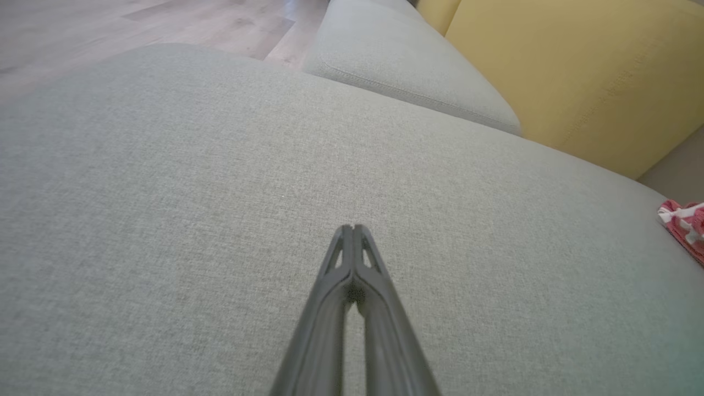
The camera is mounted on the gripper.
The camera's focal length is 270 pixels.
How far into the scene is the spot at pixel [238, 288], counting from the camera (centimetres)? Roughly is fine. about 15 cm
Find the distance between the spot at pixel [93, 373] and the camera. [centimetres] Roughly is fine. about 11 cm
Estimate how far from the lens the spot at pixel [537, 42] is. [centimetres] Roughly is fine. about 73 cm
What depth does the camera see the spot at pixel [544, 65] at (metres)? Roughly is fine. about 0.69 m
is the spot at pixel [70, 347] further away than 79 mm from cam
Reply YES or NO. YES
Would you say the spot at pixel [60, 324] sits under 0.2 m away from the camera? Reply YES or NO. YES
